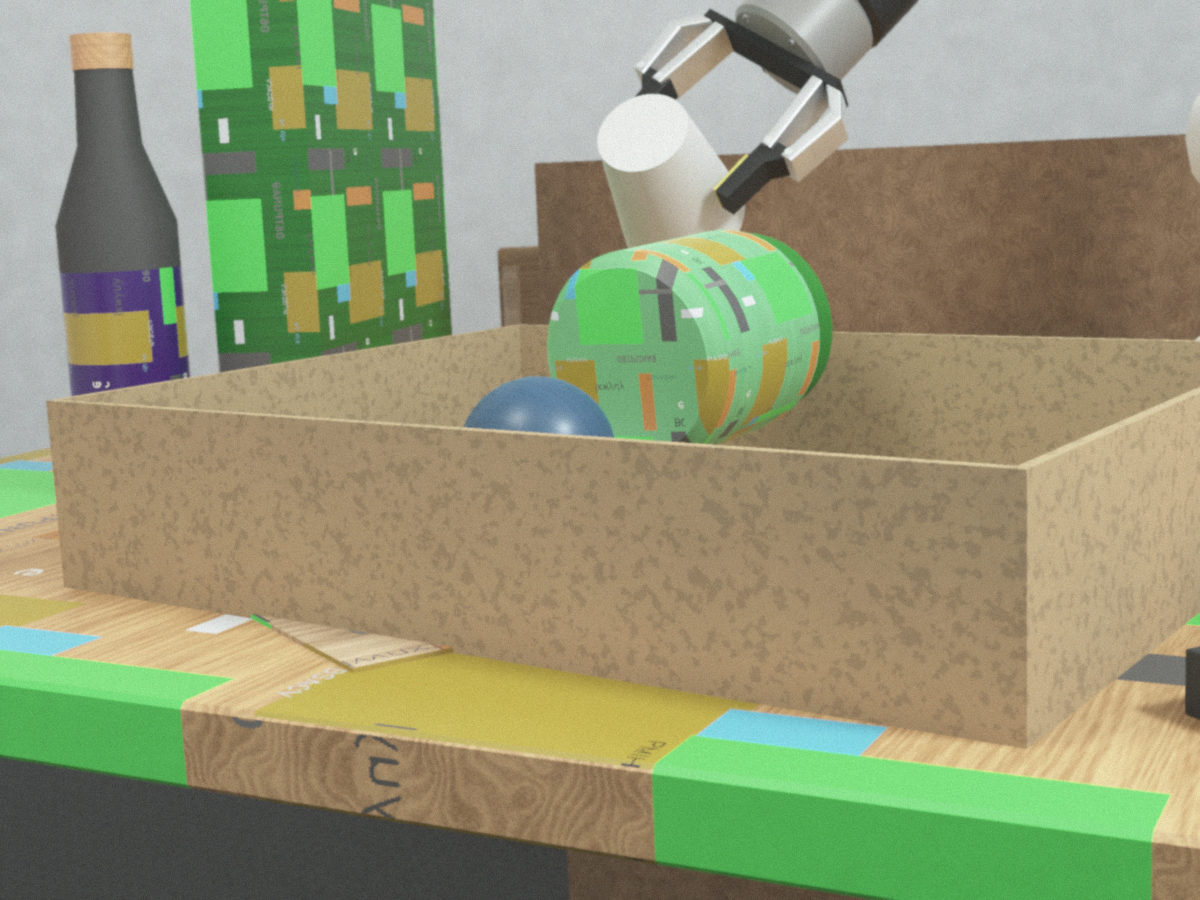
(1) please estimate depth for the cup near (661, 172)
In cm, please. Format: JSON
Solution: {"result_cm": 90.1}
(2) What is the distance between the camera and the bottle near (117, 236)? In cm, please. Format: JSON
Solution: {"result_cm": 84.1}
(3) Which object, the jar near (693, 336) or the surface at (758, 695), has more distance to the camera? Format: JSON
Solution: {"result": "jar near (693, 336)"}
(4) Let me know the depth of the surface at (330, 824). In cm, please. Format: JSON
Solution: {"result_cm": 261.5}
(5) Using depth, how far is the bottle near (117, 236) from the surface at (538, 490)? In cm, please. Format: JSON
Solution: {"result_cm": 39.4}
